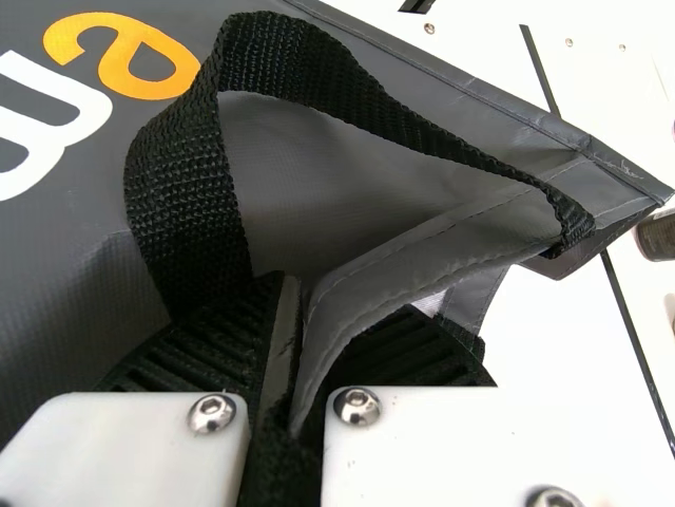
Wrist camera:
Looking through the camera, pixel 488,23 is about 19.6 in away.
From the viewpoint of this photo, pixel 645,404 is 18.5 in away.
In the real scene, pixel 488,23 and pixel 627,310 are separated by 15.2 in, point to point.
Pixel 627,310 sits 19.4 in from the camera.
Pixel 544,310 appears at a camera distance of 16.9 in.
